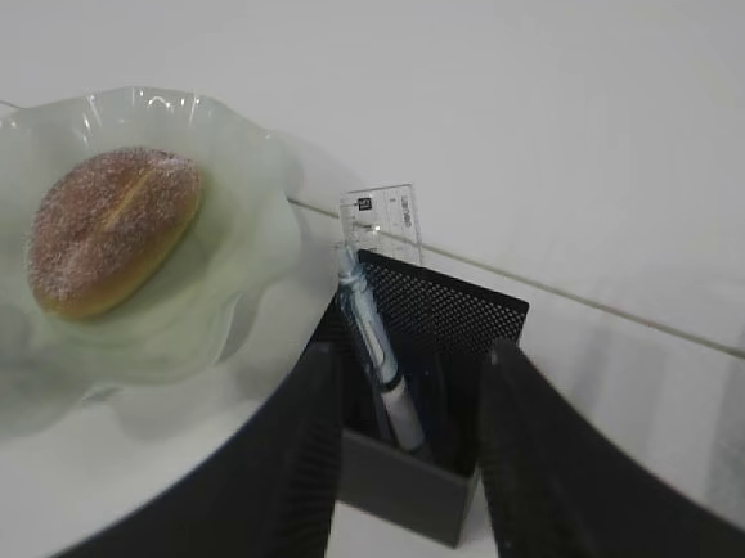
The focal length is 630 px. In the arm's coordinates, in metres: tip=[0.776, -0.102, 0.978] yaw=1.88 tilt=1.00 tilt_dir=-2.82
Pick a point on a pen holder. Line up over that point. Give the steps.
Pen holder: pixel (444, 322)
Spot straight below the gripper: (410, 489)
Gap right in the picture ≈ 0.015 m
Gap up in the picture ≈ 0.068 m
Picture right, in the arm's axes = (cos(yaw), sin(yaw)) = (cos(1.88), sin(1.88)) = (-0.304, 0.953)
Picture up, in the arm's axes = (-sin(yaw), cos(yaw)) = (-0.953, -0.304)
Move = gap right · picture right + gap up · picture up = 0.015 · (-0.304, 0.953) + 0.068 · (-0.953, -0.304) = (-0.069, -0.006) m
Target = tip + move = (0.776, -0.102) + (-0.069, -0.006) = (0.707, -0.108) m
Length of the move = √((-0.069)² + (-0.006)²) = 0.069 m
Already lined up (within 0.02 m)? 0.069 ≥ 0.02, so no
